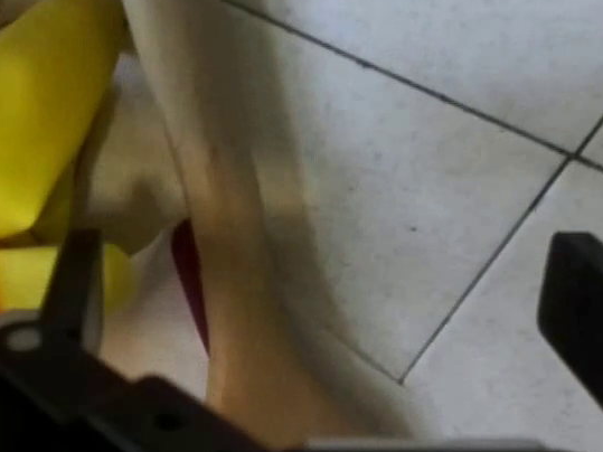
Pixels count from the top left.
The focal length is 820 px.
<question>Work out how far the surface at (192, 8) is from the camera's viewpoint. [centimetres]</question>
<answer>roughly 17.7 centimetres</answer>
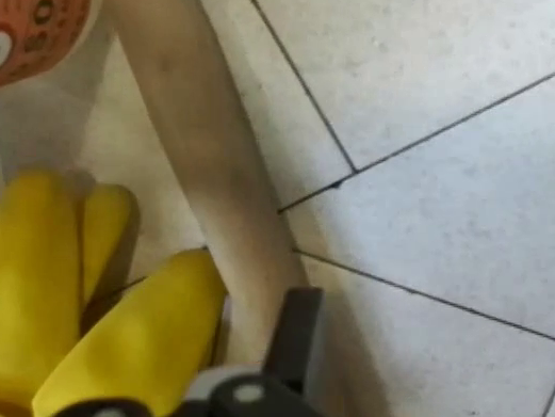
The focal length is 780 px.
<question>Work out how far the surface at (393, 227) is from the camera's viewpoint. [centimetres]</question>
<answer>roughly 22.6 centimetres</answer>
